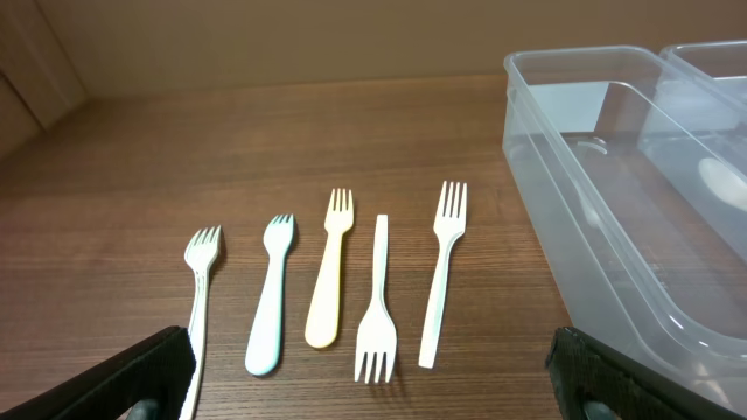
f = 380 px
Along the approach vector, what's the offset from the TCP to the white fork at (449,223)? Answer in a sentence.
That'd be 22.6 centimetres.
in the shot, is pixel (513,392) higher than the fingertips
No.
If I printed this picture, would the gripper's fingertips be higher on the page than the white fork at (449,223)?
No.
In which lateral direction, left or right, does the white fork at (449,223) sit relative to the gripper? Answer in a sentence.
I'd say right.
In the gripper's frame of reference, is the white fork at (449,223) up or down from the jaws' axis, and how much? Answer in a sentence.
Go 8.6 centimetres down.
